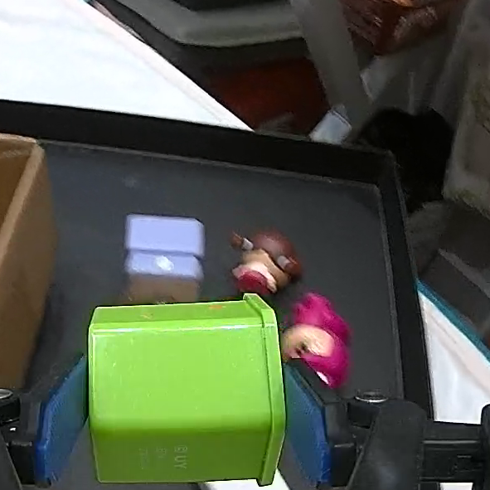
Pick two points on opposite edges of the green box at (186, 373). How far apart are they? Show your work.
Actual size ≈ 4.0 cm
Opposite edges: (185, 303), (188, 481)
Size in pixels = √((188 - 185)² + (481 - 303)²) = 178 px
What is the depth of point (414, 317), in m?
0.353
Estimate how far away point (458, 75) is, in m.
0.855
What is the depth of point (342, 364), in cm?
32.2
